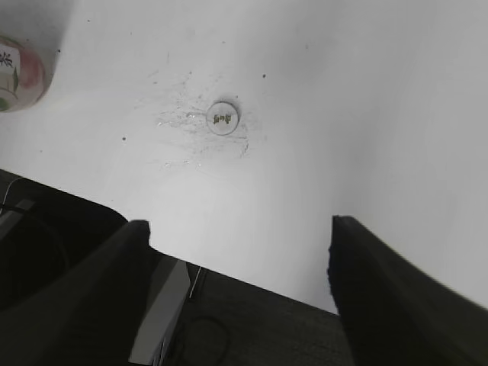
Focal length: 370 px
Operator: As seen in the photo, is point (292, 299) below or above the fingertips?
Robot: Below.
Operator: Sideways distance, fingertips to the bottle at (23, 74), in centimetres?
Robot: left by 17
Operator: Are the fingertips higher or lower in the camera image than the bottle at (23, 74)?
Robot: Lower.
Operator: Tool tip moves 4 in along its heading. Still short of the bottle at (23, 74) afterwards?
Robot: Yes.
